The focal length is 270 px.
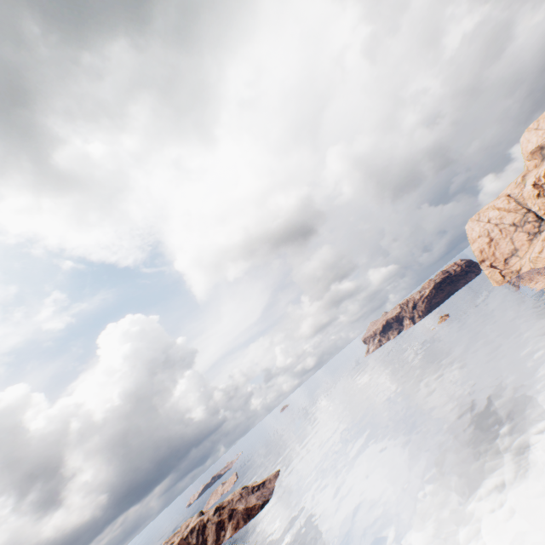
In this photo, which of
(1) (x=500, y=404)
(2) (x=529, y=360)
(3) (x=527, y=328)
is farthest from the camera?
(3) (x=527, y=328)

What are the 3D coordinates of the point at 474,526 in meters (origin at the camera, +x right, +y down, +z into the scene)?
(25.23, 31.72, 34.00)

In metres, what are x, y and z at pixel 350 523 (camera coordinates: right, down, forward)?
(15.02, 48.35, 52.53)

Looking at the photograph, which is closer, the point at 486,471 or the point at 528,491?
the point at 528,491

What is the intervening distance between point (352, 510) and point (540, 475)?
36.4 meters

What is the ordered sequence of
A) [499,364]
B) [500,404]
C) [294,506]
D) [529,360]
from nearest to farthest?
[500,404]
[529,360]
[499,364]
[294,506]

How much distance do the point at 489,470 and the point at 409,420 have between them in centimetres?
3303

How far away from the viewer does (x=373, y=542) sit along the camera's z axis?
4412 cm

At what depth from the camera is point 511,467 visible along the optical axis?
3722 centimetres

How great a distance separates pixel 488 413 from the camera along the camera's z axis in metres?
50.3

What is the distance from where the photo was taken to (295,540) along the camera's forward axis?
61.9 meters

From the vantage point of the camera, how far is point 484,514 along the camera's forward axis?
113 ft

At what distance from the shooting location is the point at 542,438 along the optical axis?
37.5m

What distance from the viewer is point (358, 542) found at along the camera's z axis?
1833 inches

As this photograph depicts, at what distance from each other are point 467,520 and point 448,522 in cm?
301

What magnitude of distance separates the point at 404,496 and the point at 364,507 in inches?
401

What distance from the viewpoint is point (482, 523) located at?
110ft

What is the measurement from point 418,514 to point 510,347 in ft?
149

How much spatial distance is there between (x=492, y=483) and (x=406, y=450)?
24.3 m

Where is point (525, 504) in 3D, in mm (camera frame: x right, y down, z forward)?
(29561, 27077, 31797)

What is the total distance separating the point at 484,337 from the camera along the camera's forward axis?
79875 millimetres

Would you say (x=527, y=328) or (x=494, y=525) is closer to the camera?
(x=494, y=525)

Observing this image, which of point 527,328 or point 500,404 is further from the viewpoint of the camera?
point 527,328
